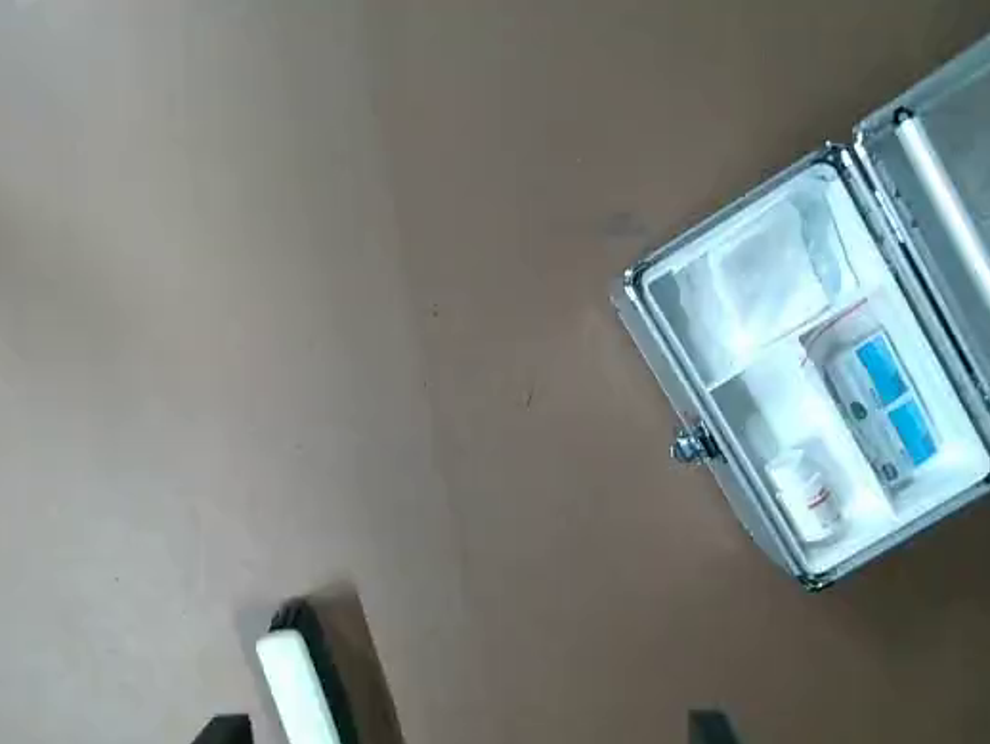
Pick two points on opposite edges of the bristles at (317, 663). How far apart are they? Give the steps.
Actual size ≈ 12.8 cm
Opposite edges: (285, 607), (358, 733)
Size in pixels = √((358 - 285)² + (733 - 607)²) = 146 px
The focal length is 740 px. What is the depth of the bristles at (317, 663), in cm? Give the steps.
Distance = focal length × actual size / size in pixels = 740 × 12.8 / 146 = 64.9 cm
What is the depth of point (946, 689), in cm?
62.9
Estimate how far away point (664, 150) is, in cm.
56.8
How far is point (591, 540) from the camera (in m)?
0.61
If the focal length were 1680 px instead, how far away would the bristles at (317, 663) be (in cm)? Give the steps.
Distance = focal length × actual size / size in pixels = 1680 × 12.8 / 146 = 147.3 cm
